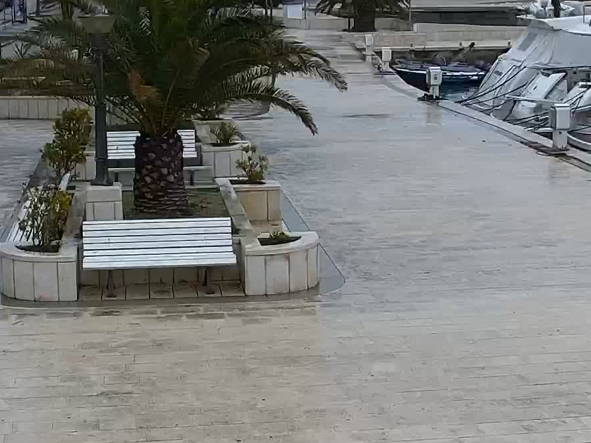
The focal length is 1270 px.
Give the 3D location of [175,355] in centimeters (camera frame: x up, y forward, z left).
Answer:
(-105, 993, 93)

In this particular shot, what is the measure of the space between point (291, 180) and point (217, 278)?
7.10 metres

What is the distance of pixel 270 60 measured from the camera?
12998 mm

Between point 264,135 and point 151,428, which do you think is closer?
point 151,428

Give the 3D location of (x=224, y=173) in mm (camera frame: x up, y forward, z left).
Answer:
(705, 18549, 1027)

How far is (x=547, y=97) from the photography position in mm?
36342

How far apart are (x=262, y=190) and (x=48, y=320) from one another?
187 inches

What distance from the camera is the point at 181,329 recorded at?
35.1 ft

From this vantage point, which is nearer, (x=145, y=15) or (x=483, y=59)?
(x=145, y=15)

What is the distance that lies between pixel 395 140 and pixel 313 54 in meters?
10.9

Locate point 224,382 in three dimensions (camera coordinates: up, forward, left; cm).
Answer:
(-117, 924, 52)

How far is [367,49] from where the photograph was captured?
47779 millimetres

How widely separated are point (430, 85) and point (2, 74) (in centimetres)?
1950

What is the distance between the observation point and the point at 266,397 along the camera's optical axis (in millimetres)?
8906

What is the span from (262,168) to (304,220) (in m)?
0.84

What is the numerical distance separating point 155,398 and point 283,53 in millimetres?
5275

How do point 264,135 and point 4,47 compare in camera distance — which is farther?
point 4,47

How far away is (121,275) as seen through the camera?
39.4 feet

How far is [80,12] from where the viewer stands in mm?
14026

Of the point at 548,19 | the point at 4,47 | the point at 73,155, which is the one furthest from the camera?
the point at 4,47

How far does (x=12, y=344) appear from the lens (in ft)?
33.5

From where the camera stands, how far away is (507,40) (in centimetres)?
6200

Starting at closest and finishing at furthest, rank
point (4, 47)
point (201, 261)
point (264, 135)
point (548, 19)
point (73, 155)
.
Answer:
point (201, 261) < point (73, 155) < point (264, 135) < point (548, 19) < point (4, 47)
